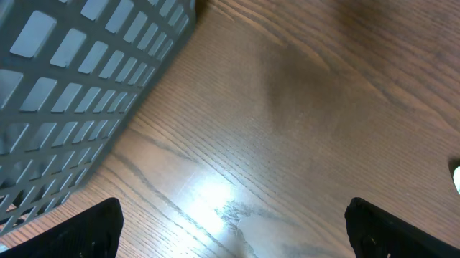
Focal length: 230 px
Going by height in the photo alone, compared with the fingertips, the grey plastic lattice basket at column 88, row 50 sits higher.
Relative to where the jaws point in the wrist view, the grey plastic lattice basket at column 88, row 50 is 5.1 centimetres up.
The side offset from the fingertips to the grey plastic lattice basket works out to 9.9 centimetres left.
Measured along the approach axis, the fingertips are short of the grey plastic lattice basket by 9.8 centimetres.
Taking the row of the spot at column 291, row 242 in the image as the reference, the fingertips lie above it.
